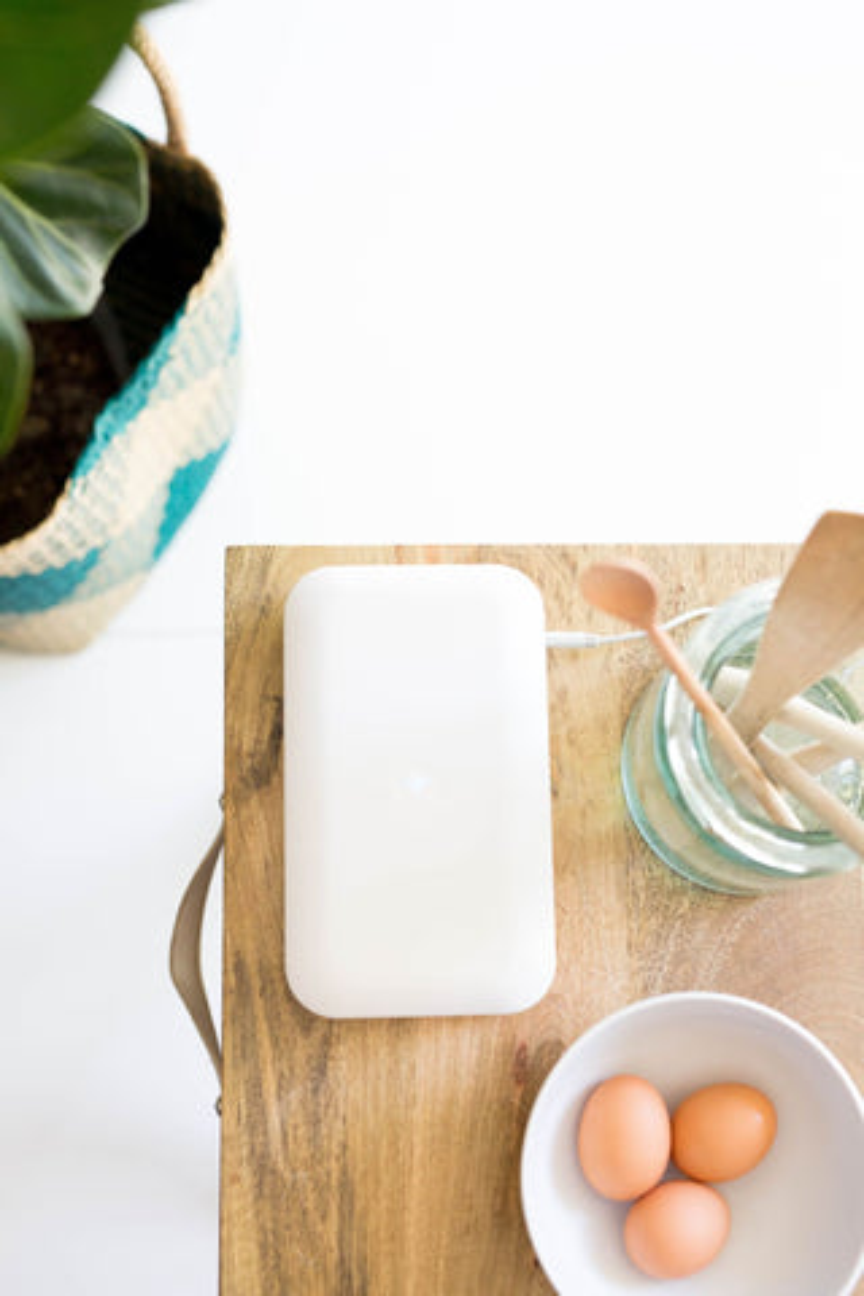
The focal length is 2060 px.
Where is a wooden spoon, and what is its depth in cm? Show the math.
Position in the image: (641, 611)
Endpoints: (600, 562), (792, 827)
Apparent size = √((792 - 600)² + (827 - 562)²) = 327 px
Physical size ≈ 14.1 cm
Depth = focal length × physical size / apparent size = 2060 × 14.1 / 327 = 88.8 cm
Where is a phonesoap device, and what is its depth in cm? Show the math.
Position in the image: (419, 792)
Endpoints: (409, 565), (419, 1013)
Apparent size = √((419 - 409)² + (1013 - 565)²) = 448 px
Physical size ≈ 21.4 cm
Depth = focal length × physical size / apparent size = 2060 × 21.4 / 448 = 98.4 cm
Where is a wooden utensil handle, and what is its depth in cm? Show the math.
Position in the image: (724, 733)
Endpoints: (654, 627), (792, 827)
Apparent size = √((792 - 654)² + (827 - 627)²) = 243 px
Physical size ≈ 10.5 cm
Depth = focal length × physical size / apparent size = 2060 × 10.5 / 243 = 89.0 cm
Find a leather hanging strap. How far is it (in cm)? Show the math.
Position in the image: (193, 951)
Endpoints: (220, 1084), (222, 819)
Apparent size = √((222 - 220)² + (1084 - 819)²) = 265 px
Physical size ≈ 15.1 cm
Depth = focal length × physical size / apparent size = 2060 × 15.1 / 265 = 117.4 cm
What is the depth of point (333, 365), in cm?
161.6
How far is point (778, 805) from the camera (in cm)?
90.7
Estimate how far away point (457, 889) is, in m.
0.976
